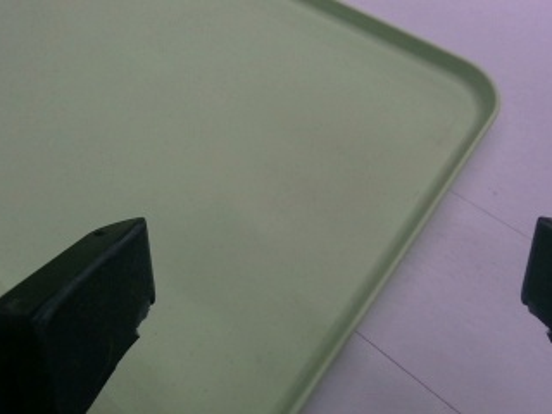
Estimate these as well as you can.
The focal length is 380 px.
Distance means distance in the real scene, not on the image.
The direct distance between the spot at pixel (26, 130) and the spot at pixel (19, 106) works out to 21 millimeters.
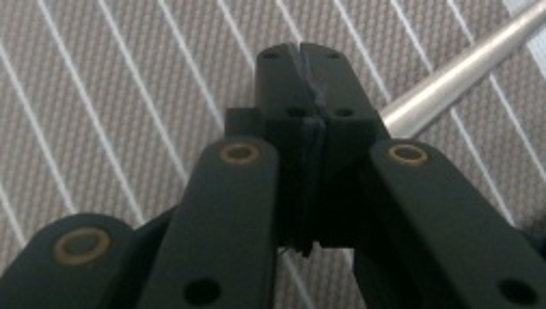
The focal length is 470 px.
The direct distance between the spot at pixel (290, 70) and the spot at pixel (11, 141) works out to 64 millimeters.
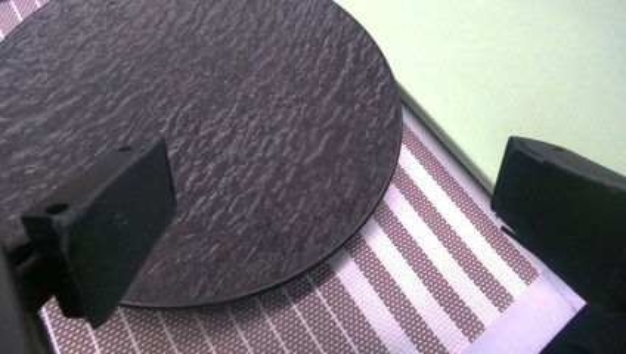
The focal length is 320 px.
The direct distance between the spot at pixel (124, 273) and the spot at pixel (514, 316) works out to 172 millimeters.
